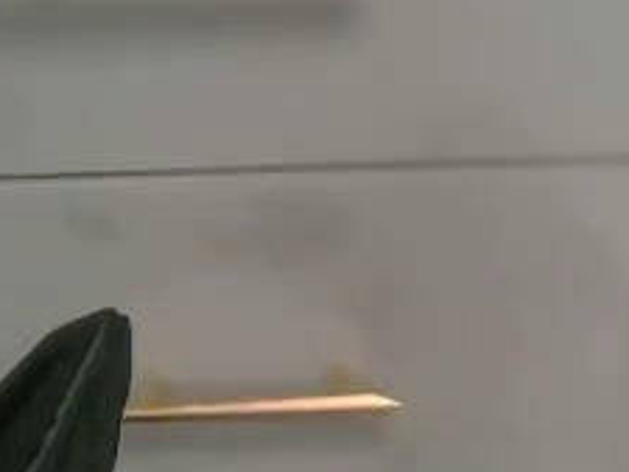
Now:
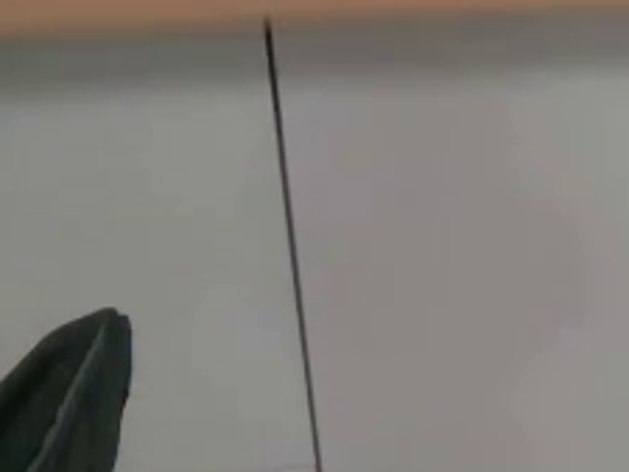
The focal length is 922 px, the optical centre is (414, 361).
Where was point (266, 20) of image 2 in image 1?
out of view
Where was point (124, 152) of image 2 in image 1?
out of view
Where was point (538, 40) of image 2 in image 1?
out of view
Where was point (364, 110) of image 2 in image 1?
out of view
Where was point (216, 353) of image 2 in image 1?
out of view
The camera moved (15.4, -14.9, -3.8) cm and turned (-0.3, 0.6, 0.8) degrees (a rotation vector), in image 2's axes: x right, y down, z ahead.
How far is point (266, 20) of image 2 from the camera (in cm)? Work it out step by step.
Match in image 1: out of view, so can't triangulate
Depth by eye ≈ 27.5 cm
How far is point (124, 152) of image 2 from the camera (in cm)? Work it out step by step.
Match in image 1: out of view, so can't triangulate
Depth by eye ≈ 30.2 cm
